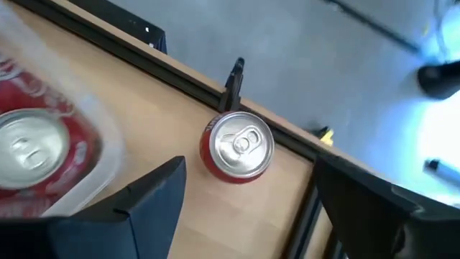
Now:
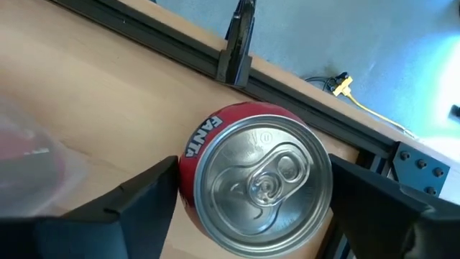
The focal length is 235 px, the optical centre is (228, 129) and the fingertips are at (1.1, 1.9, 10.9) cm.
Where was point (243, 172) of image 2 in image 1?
[232, 137]
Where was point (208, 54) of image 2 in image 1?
[214, 94]
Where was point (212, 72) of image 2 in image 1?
[216, 104]
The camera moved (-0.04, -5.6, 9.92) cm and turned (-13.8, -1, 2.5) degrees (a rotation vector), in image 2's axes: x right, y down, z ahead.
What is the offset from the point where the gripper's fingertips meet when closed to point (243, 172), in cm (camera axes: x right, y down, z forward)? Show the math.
In image 1: (232, 137)
Lens distortion: small
Corrected for the turn = (232, 137) rotated by (13.8, 1, -2.5) degrees = (235, 79)
Shift in y = 79 - 172 = -93 px
Pixels from centre = 79 - 129 = -50 px
Depth = (focal length × move down - pixels from centre × move ahead) / shift = (235 × (-5.6) - (-50) × 9.92) / (-93) = (-1316 - (-496)) / (-93) = -820 / (-93) = 8.8 cm
Right of the camera = (x - centre x) × depth / focal length = (243 - 228) × 8.8 / 235 = 0.6 cm
Down from the camera = (y - centre y) × depth / focal length = (172 - 129) × 8.8 / 235 = 1.6 cm
Offset = (right, down, depth) - fingertips = (0.6, 1.6, 8.8) - (1.1, 1.9, 10.9) = (-0.5, -0.3, -2.1) cm
Between the fingers? yes
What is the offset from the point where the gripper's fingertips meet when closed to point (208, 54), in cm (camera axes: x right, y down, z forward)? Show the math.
In image 1: (214, 94)
Lens distortion: small
Corrected for the turn = (214, 94) rotated by (13.8, 1, -2.5) degrees = (214, 33)
Shift in y = 33 - 54 = -21 px
Pixels from centre = 33 - 129 = -96 px
Depth = (focal length × move down - pixels from centre × move ahead) / shift = (235 × (-5.6) - (-96) × 9.92) / (-21) = (-1316 - (-952.32)) / (-21) = -363.68 / (-21) = 17.3 cm
Right of the camera = (x - centre x) × depth / focal length = (208 - 228) × 17.3 / 235 = -1.5 cm
Down from the camera = (y - centre y) × depth / focal length = (54 - 129) × 17.3 / 235 = -5.5 cm
Offset = (right, down, depth) - fingertips = (-1.5, -5.5, 17.3) - (1.1, 1.9, 10.9) = (-2.6, -7.4, 6.4) cm
Between the fingers? no
